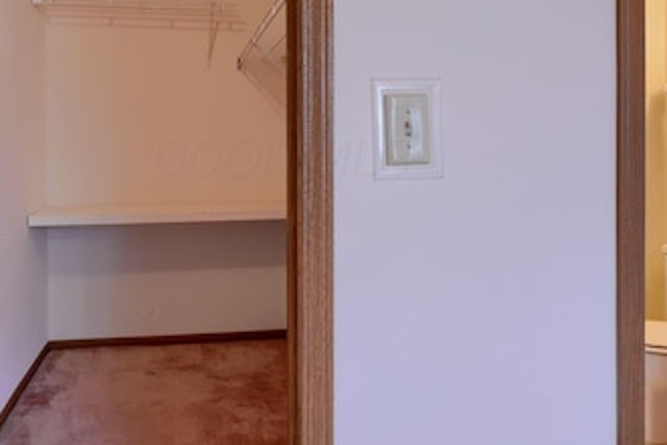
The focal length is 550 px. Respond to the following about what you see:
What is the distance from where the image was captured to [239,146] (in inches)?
137

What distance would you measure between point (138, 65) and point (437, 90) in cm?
278

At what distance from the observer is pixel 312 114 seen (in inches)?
34.1

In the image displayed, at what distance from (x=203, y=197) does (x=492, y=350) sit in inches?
107

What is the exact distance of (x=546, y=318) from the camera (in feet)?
3.33

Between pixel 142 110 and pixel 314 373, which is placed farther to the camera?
pixel 142 110

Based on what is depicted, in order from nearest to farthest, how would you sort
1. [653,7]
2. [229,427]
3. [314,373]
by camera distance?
[314,373]
[229,427]
[653,7]

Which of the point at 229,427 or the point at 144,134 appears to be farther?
the point at 144,134

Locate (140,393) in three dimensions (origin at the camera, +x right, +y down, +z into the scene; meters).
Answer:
(-0.98, 0.84, 2.82)

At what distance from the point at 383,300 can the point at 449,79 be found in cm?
38

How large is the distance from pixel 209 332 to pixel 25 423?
128 cm

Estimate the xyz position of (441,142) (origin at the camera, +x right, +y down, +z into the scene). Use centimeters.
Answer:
(18, -14, 94)

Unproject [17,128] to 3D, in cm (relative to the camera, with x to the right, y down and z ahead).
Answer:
(-152, -45, 248)

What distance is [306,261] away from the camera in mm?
900

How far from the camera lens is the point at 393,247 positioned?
940 mm

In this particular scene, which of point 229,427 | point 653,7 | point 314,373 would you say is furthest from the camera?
point 653,7

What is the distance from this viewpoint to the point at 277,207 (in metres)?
3.19

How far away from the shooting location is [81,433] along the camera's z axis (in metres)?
2.40

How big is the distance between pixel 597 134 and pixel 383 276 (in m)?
0.45

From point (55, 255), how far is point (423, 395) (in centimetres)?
292

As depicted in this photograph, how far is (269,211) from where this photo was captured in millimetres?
3116

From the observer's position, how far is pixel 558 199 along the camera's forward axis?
99cm

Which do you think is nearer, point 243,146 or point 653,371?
point 653,371
